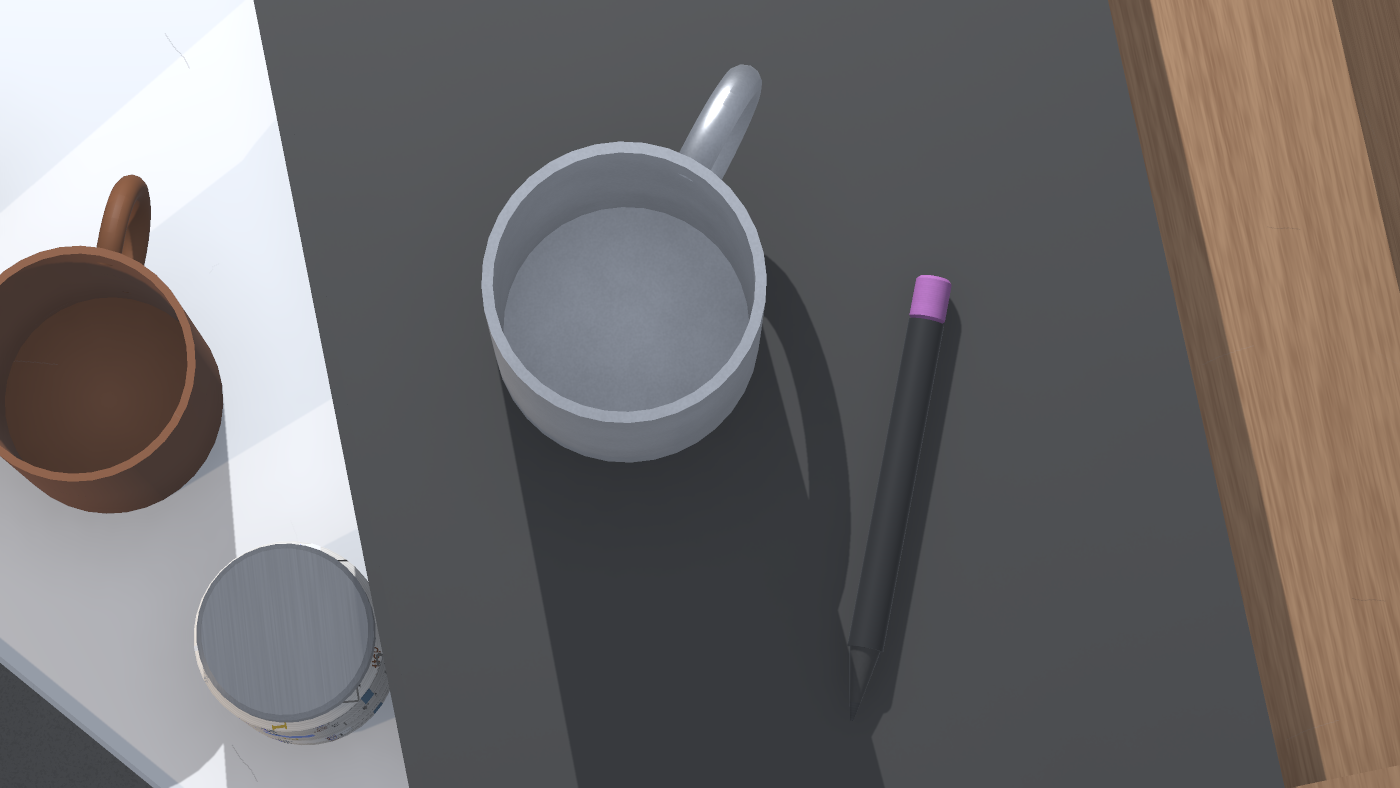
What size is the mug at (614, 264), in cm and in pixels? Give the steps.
Physical size ≈ 7.5 cm
Edges: (482, 268), (764, 261)
Size in the image = √((764 − 482)² + (268 − 261)²) = 282 px
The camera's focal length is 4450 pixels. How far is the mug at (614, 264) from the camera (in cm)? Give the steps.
Distance = focal length × physical size / size in the image = 4450 × 7.5 / 282 = 118.4 cm
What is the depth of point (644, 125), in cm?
127.8
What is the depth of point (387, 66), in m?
1.280
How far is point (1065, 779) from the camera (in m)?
1.253
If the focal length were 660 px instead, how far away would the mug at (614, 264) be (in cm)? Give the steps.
Distance = focal length × physical size / size in the image = 660 × 7.5 / 282 = 17.6 cm
